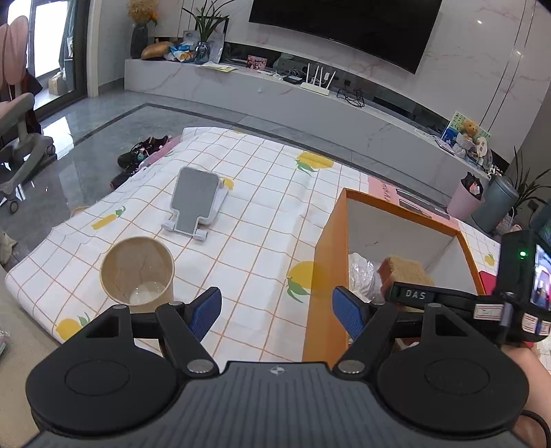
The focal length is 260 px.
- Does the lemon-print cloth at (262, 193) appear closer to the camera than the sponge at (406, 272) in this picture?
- no
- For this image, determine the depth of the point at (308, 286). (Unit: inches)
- The point at (308, 286) sits about 13.3 inches away.
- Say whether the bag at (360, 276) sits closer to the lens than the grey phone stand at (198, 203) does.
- yes
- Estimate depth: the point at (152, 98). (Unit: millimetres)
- Looks like 1664 millimetres.
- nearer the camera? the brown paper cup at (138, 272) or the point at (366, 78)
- The brown paper cup at (138, 272), by the look of it.
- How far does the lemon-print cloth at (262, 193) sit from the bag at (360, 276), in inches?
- My estimate is 9.2 inches.
